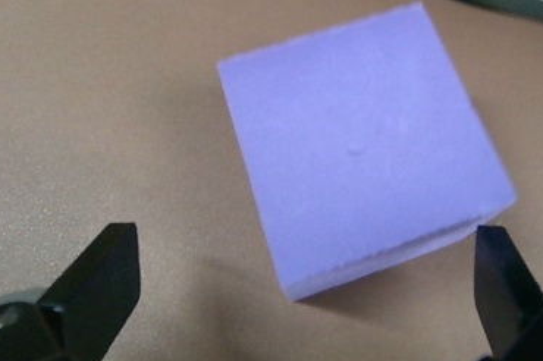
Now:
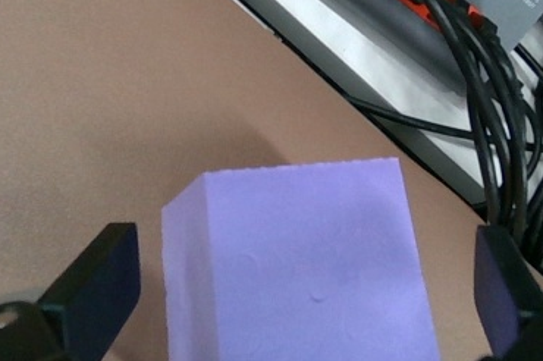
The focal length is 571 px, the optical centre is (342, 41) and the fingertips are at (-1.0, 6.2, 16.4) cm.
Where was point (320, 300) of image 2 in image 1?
[359, 151]
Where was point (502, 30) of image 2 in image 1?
out of view
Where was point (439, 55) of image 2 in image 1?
out of view
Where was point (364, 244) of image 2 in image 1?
[398, 91]
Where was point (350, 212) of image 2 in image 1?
[376, 64]
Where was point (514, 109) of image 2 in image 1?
out of view
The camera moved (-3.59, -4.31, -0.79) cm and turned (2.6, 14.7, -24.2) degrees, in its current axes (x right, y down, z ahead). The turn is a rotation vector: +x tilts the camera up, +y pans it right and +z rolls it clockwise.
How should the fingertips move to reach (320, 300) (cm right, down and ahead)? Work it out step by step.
Match in image 1: (359, 151)
Lens distortion: small
Without the rotation = (359, 151) rotated by (-2.6, -14.7, 24.2) degrees = (159, 148)
Shift in x = 159 - 320 = -161 px
Pixels from centre = 159 - 342 = -183 px
Depth = (focal length · move right - pixels from centre · move ahead) / shift = (571 · (-3.59) - (-183) · (-0.79)) / (-161) = (-2049.89 - 144.57) / (-161) = -2194.46 / (-161) = 13.6 cm
Right of the camera = (x - centre x) · depth / focal length = (320 - 342) · 13.6 / 571 = -0.5 cm
Down from the camera = (y - centre y) · depth / focal length = (300 - 41) · 13.6 / 571 = 6.2 cm
From the fingertips = (right, down, depth) - fingertips = (-0.5, 6.2, 13.6) - (-1.0, 6.2, 16.4) = (0.5, 0.0, -2.8) cm
Would closing now pinch that exact spot? maybe
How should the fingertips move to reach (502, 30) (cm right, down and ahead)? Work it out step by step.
Match in image 1: out of view, so can't triangulate
Depth ≈ 25.9 cm
Right of the camera = (x - centre x) · depth / focal length = (502 - 342) · 25.9 / 571 = 7.3 cm
Down from the camera = (y - centre y) · depth / focal length = (30 - 41) · 25.9 / 571 = -0.5 cm
From the fingertips = (right, down, depth) - fingertips = (7.3, -0.5, 25.9) - (-1.0, 6.2, 16.4) = (8.3, -6.7, 9.5) cm
Would closing now pinch that exact spot? no
